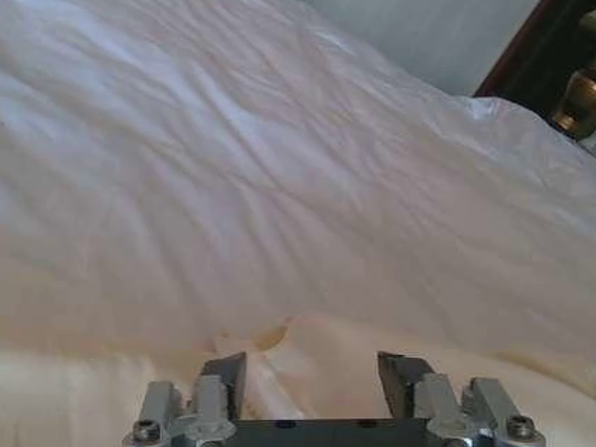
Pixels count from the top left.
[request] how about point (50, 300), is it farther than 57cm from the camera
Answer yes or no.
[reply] No
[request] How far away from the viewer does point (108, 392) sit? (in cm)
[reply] 20.1cm
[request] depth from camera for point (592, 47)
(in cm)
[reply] 343.0cm
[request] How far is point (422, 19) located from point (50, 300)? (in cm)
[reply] 365.1cm
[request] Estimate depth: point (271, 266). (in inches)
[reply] 15.6in
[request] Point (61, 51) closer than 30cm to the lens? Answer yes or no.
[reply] No
